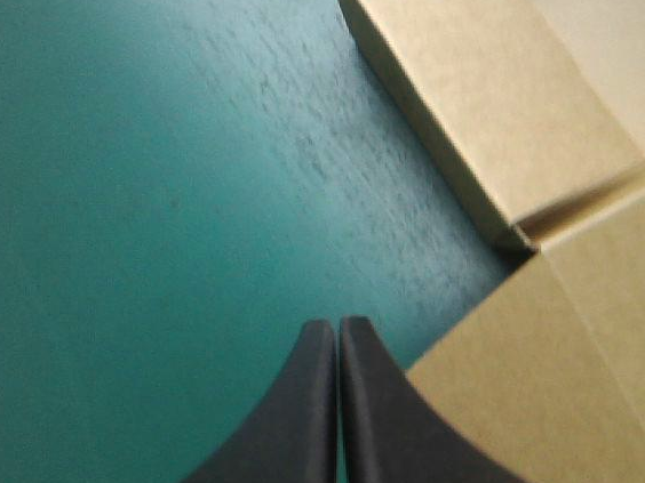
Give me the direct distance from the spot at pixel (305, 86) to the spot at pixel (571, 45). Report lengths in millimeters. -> 173 mm.
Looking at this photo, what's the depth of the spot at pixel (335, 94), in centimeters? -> 38.5 cm.
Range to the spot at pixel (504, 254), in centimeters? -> 34.8 cm.
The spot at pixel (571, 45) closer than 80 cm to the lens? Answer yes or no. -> Yes.
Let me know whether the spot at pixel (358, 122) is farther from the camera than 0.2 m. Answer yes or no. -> Yes.
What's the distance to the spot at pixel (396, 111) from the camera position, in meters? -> 0.372 m.
